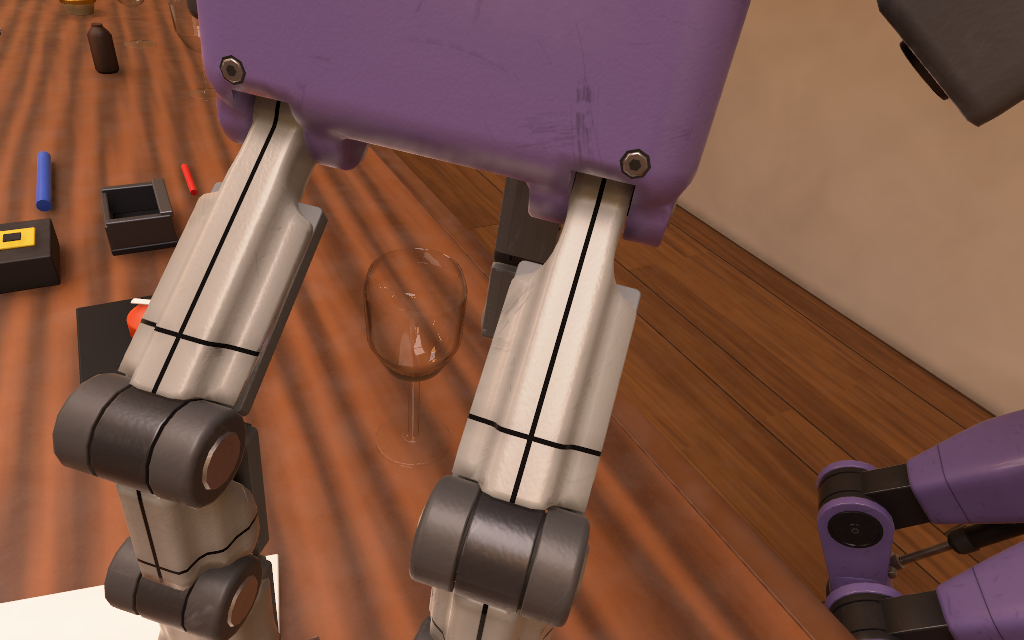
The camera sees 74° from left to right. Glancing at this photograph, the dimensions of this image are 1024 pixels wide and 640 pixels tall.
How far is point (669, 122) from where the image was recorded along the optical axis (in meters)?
0.092

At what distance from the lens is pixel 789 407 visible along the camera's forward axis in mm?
1839

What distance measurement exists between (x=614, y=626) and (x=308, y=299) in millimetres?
465

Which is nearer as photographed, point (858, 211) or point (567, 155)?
point (567, 155)

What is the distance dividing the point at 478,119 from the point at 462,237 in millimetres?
801

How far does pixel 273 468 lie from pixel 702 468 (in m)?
1.274

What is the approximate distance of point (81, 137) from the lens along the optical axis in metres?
1.038

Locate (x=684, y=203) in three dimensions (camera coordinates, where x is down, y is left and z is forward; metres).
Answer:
(-0.478, -0.707, 2.812)

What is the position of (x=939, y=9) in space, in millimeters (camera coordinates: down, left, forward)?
(-43, -59, 94)

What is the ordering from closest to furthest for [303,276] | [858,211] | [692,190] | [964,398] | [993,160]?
[303,276] < [993,160] < [964,398] < [858,211] < [692,190]

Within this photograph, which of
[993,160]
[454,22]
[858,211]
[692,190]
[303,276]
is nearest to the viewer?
[454,22]

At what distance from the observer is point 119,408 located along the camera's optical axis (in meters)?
0.097

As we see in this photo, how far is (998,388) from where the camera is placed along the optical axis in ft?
6.145

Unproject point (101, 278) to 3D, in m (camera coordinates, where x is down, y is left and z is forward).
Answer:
(-0.045, 0.444, 0.742)

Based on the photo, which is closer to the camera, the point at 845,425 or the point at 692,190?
the point at 845,425

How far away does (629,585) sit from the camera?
0.492 meters

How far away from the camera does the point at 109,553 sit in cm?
47.5

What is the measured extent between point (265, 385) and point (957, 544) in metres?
0.902

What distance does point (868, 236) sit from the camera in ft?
6.955

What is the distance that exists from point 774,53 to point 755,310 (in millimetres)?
862

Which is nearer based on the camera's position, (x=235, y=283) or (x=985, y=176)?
(x=235, y=283)

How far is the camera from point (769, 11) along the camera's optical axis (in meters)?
2.266

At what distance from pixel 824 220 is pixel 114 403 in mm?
2429
